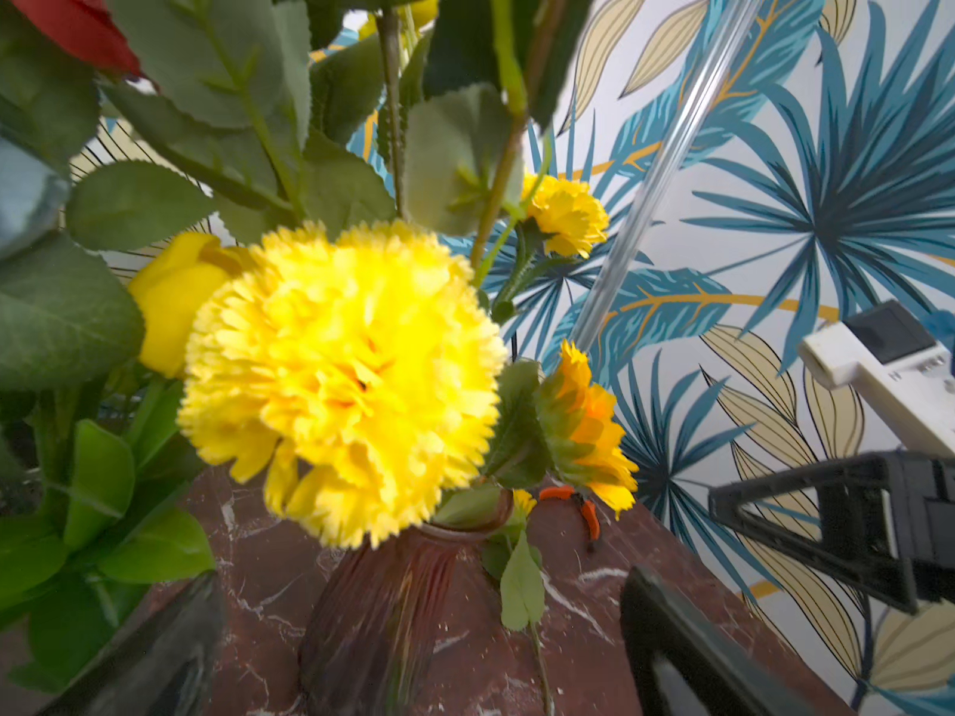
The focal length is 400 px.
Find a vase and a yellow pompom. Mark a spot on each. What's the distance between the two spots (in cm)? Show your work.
Vase: at (383, 619), depth ~ 25.3 cm
Yellow pompom: at (346, 383), depth ~ 7.8 cm
Difference across the image ~ 15.1 cm
Depth difference = 25.3 - 7.8 = 17.5 cm
Distance = sqrt(difference across the image**2 + depth difference**2) = sqrt(15.1**2 + 17.5**2) = 23.1 cm
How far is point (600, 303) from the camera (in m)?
0.818
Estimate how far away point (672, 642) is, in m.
0.076
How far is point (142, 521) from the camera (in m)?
0.151
